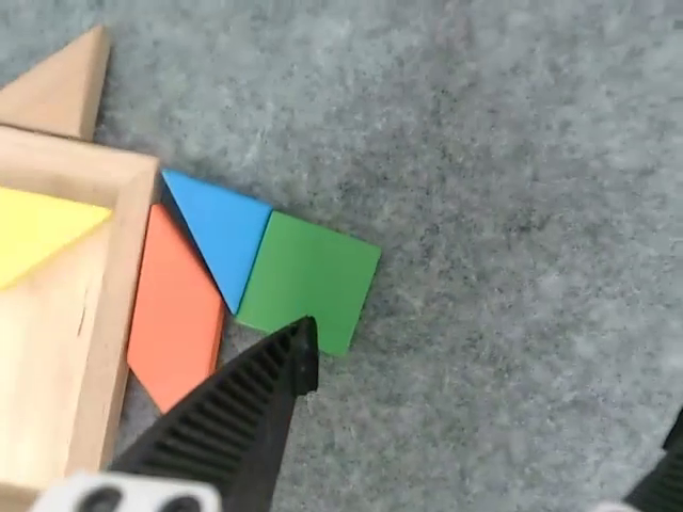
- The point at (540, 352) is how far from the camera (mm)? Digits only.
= 160
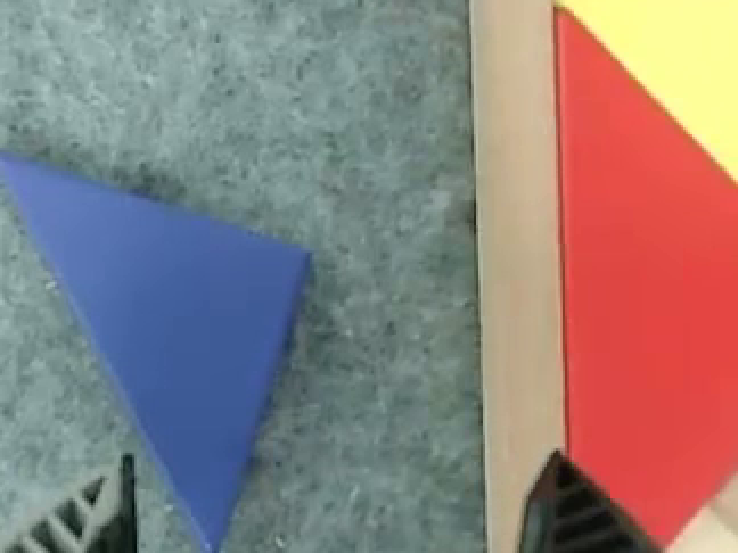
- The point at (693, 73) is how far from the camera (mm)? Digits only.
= 166
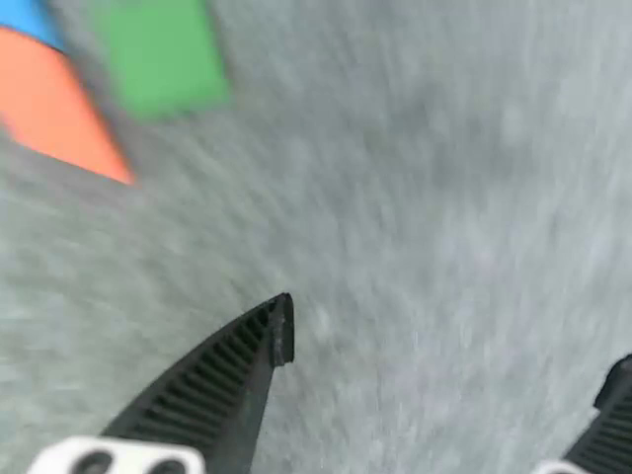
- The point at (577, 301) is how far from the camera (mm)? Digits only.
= 193
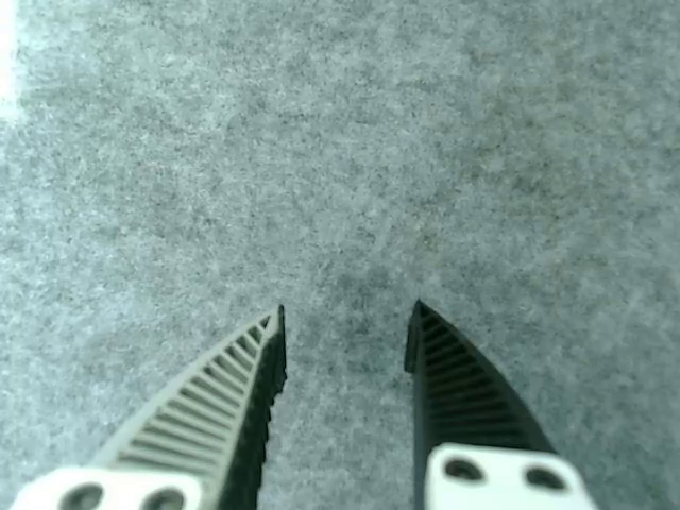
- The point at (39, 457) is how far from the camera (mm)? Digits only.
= 154
